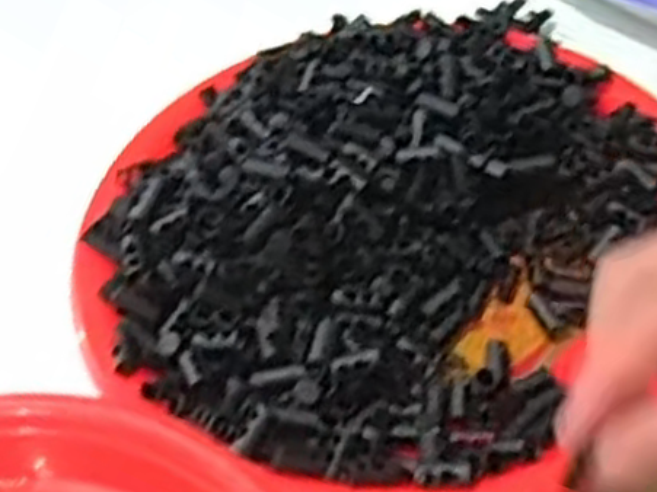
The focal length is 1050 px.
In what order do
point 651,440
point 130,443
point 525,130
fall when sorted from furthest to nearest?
point 525,130, point 130,443, point 651,440

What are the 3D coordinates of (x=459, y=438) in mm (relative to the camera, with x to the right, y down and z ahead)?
(47, 68, 374)

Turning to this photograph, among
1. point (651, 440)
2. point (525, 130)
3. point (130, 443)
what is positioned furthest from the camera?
point (525, 130)

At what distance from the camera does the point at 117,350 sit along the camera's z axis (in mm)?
386

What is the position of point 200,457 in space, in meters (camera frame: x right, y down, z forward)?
(-0.043, 0.071, 0.358)

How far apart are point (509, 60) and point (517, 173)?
54 millimetres

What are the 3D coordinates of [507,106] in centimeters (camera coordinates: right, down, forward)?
(7.6, -5.9, 43.7)

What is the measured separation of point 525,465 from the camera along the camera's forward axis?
34.9 centimetres

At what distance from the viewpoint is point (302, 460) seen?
1.169 feet

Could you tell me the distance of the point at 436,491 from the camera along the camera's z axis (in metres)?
0.344

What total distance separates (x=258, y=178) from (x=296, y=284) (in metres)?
0.045

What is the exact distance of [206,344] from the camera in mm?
392

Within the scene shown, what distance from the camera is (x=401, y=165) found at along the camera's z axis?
42.0cm

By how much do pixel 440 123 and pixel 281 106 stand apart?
0.069 meters

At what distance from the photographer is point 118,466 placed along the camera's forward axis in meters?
0.368

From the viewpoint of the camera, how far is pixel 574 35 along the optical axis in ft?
1.810

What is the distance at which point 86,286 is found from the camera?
0.411m

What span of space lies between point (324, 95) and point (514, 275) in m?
0.111

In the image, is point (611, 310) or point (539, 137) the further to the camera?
point (539, 137)

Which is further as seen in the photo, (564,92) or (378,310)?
(564,92)

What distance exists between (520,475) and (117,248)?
0.596 ft

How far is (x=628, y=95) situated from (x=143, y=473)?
0.863 ft
